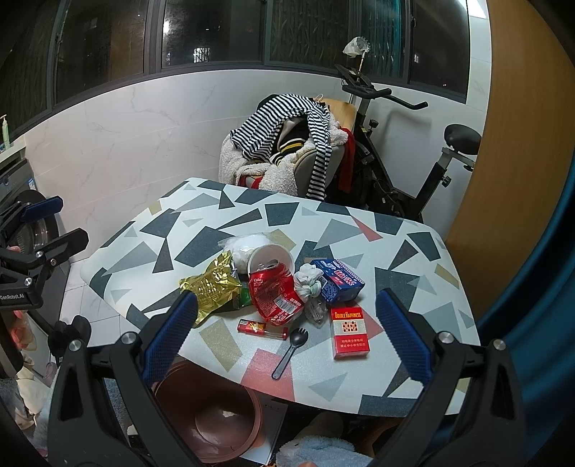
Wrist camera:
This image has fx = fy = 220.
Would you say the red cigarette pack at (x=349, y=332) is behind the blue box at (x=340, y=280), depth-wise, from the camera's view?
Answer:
Nope.
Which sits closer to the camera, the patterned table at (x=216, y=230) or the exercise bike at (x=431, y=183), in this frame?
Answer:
The patterned table.
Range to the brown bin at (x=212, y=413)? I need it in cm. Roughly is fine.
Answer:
46 centimetres.
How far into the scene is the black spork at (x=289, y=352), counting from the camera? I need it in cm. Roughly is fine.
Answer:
32 centimetres.
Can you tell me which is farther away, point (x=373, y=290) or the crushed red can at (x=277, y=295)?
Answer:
Point (x=373, y=290).
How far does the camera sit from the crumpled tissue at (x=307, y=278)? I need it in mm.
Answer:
357 millimetres.
